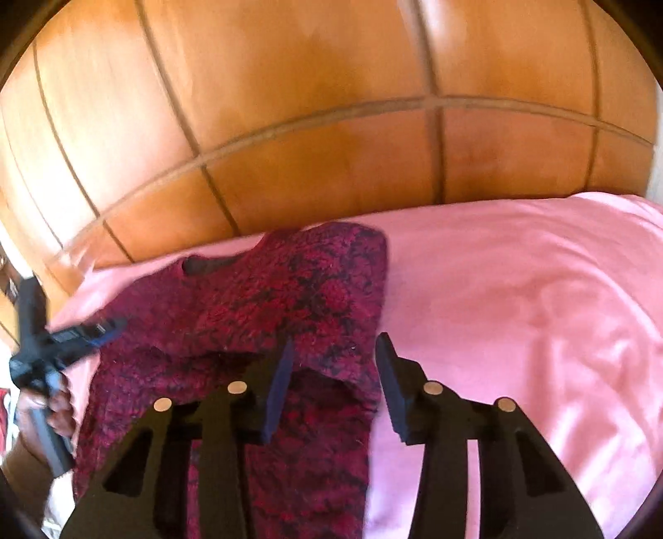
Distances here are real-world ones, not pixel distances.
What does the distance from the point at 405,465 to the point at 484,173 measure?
0.460 m

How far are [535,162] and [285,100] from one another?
1.506 feet

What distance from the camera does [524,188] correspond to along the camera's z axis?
0.375 metres

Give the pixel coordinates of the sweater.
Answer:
[269, 315]

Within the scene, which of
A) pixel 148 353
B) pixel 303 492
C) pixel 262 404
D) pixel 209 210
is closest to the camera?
pixel 262 404

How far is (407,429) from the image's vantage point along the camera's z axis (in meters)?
0.064

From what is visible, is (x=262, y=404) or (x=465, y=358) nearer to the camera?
(x=262, y=404)

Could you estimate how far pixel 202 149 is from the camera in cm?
37.6

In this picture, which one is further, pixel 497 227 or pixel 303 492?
pixel 497 227

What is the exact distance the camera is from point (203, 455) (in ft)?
0.156

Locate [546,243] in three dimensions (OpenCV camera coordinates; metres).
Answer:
(0.293, -0.045, 0.249)

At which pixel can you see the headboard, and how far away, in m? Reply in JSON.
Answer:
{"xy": [331, 124], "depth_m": 0.349}

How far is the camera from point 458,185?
0.402 m

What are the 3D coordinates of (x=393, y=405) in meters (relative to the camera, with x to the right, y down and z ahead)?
(0.023, 0.045, 0.080)

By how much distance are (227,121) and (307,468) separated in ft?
1.519

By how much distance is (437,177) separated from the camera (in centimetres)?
39.9

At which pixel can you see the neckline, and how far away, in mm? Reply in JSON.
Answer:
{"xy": [215, 265], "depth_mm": 377}

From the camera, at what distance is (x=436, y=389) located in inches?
2.87

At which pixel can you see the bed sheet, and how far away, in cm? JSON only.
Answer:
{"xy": [517, 315], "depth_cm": 19.5}

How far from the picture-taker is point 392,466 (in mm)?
142

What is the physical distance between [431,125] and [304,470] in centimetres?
46.2
